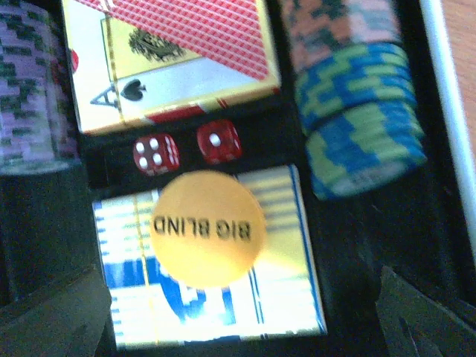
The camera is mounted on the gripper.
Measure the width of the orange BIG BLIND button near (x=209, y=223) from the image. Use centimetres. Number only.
5
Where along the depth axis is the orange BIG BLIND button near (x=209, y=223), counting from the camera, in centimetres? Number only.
12
